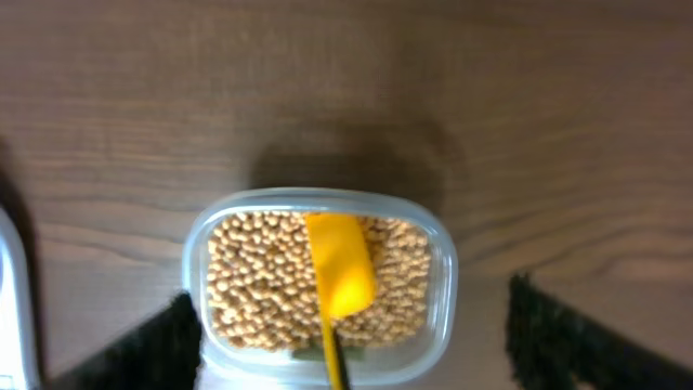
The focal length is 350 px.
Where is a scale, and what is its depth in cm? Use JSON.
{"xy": [17, 347], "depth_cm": 26.9}
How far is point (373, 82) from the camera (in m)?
0.253
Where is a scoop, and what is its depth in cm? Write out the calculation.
Pixel: (344, 276)
Endpoints: (318, 303), (375, 295)
Apparent span = sqrt((375 - 318)^2 + (303 - 295)^2) = 58 px
Real span ≈ 3.3 cm
Distance = focal length * real span / apparent span = 350 * 3.3 / 58 = 19.9 cm
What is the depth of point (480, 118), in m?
0.259
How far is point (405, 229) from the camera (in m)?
0.220
